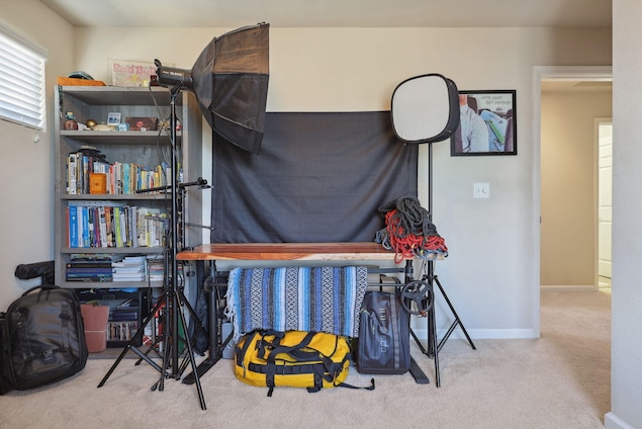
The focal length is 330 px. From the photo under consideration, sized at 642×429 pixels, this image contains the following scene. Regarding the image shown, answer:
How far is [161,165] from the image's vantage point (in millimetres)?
2286

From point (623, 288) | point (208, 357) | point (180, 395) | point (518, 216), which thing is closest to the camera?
point (623, 288)

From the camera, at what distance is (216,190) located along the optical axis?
8.21ft

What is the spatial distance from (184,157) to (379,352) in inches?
69.2

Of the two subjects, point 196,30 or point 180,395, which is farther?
point 196,30

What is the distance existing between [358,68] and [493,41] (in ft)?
3.47

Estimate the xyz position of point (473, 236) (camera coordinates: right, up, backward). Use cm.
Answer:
(119, -17, -258)

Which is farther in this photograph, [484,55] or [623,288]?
[484,55]

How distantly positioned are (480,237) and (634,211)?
1.21 meters

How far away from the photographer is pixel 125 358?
221 centimetres

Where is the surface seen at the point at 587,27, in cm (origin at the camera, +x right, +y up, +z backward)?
(206, 144, -257)

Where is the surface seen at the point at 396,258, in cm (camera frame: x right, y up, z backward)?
(44, -25, -192)

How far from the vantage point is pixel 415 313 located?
1993 mm

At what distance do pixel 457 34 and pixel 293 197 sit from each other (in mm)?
1762

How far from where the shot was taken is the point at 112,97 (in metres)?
2.32

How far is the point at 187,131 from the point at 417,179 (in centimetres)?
167

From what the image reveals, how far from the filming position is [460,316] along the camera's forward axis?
259 cm

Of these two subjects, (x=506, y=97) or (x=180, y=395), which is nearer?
(x=180, y=395)

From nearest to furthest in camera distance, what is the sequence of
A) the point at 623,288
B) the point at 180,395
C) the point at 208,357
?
the point at 623,288
the point at 180,395
the point at 208,357

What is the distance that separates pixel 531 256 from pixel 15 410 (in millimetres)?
3348

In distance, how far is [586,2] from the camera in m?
2.25

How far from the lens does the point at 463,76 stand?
2.54m

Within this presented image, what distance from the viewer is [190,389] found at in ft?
6.05
